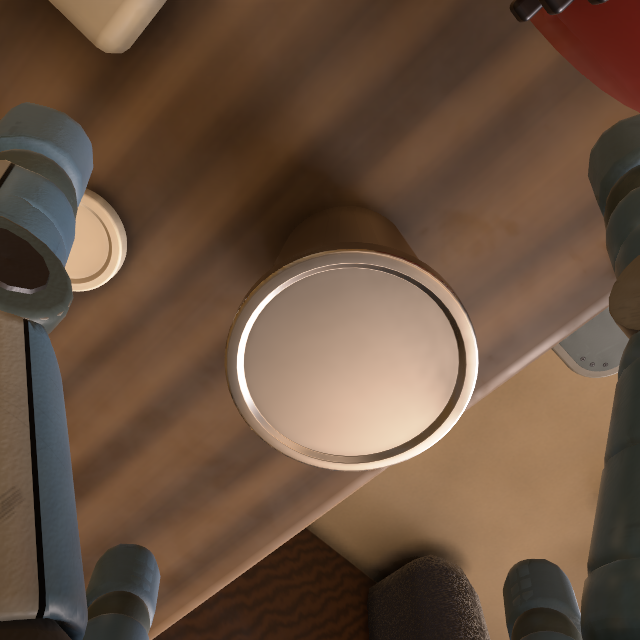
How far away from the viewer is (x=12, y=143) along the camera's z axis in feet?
0.347

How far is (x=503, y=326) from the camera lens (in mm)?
316

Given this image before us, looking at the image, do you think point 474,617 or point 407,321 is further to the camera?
point 474,617

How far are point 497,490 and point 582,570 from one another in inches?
14.45

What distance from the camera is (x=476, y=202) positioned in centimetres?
28.8

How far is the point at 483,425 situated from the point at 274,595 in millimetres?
589

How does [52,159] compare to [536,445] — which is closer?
[52,159]

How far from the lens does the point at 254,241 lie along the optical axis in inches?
11.79

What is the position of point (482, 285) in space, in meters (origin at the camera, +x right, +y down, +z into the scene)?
(0.090, -0.019, 0.307)

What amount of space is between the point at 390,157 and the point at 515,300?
0.350 ft

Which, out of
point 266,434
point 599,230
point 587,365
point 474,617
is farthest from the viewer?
point 474,617

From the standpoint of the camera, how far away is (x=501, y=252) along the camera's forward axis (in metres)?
0.298

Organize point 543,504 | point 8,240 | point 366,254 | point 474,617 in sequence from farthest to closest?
point 543,504
point 474,617
point 366,254
point 8,240

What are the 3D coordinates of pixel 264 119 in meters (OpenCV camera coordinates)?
(-0.027, -0.099, 0.274)

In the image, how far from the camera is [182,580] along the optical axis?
40.8 cm

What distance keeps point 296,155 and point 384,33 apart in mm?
69

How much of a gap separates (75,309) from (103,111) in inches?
4.42

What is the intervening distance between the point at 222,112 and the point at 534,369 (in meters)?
1.092

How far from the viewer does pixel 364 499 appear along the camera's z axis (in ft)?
4.513

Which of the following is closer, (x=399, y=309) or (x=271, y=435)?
(x=399, y=309)

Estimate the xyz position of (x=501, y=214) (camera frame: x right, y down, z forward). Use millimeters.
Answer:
(95, -55, 290)

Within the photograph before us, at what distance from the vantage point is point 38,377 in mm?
67

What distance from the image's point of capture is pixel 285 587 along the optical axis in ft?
3.931
